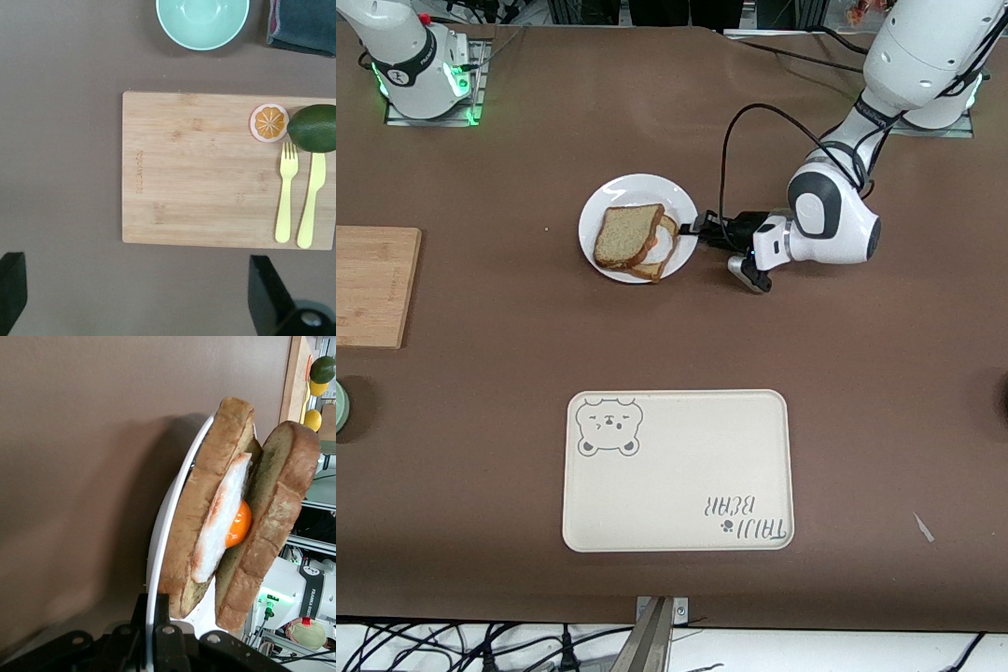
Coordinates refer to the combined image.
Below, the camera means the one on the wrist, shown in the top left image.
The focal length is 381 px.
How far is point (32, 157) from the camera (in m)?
0.589
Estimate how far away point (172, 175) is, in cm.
57.0
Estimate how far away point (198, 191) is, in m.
0.574
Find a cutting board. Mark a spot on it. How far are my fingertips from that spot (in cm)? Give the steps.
Where the fingertips would meet: at (141, 264), depth ~ 16.4 cm
Cutting board: at (232, 168), depth ~ 56.5 cm
Forward = object depth - fingertip depth = 56.5 - 16.4 = 40.1 cm
Right of the fingertips ~ 11.0 cm
Down from the fingertips ~ 0.4 cm
Straight-line distance = sqrt(forward**2 + right**2 + down**2) = sqrt(40.1**2 + 11.0**2 + 0.4**2) = 41.6 cm
